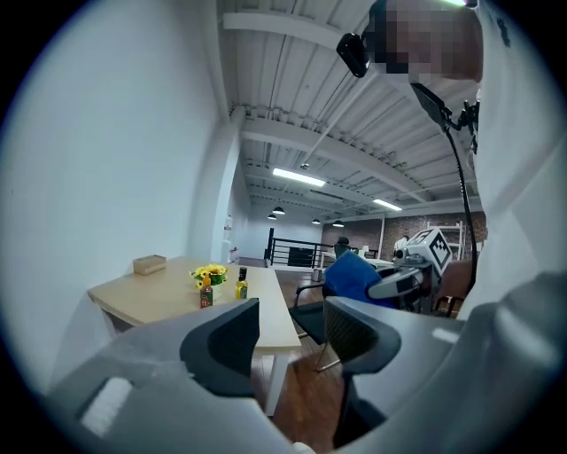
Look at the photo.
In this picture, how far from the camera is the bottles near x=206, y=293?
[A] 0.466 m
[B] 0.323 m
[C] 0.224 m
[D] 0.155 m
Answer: A
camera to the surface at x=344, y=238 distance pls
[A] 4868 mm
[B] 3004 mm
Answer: B
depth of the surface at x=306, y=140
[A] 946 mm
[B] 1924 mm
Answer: B
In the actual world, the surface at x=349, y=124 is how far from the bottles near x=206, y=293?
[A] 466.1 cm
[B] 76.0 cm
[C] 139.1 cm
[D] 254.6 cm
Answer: D
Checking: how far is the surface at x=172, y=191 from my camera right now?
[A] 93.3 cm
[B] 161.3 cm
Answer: A
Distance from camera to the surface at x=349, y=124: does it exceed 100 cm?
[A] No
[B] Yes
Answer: B
